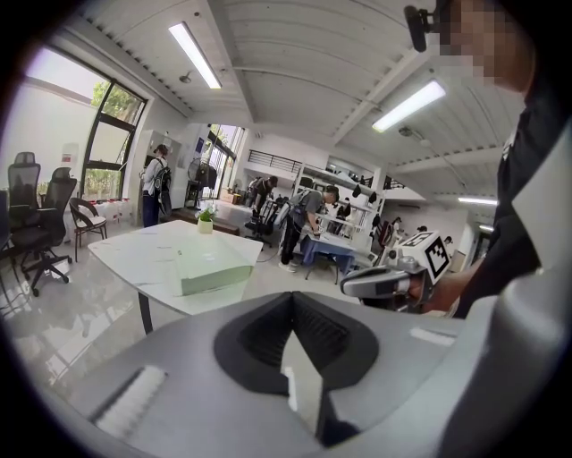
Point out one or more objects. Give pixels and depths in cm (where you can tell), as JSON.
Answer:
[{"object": "folder", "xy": [211, 266], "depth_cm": 39.9}, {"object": "table", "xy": [133, 255]}]

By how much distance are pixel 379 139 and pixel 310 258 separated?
2.749 meters

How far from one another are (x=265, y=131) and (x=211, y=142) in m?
3.130

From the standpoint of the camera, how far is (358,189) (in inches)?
98.18

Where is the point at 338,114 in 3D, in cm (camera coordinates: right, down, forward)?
(90.6, -205.7, 193.4)

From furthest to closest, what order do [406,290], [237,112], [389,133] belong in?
[237,112] > [389,133] > [406,290]

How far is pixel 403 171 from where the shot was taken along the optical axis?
263.5cm

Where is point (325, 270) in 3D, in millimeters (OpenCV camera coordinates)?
(739, 867, 2539)

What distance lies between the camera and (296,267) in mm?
2326

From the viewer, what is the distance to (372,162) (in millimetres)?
2871

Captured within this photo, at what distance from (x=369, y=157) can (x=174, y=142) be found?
4.593m

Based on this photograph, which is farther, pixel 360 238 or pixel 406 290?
pixel 360 238

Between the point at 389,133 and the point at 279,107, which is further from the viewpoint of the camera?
the point at 279,107

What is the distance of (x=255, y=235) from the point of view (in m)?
2.993

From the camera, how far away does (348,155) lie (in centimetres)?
287.1

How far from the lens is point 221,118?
2583 millimetres

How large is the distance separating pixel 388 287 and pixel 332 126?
3.223 metres

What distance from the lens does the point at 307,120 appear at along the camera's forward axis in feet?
7.891
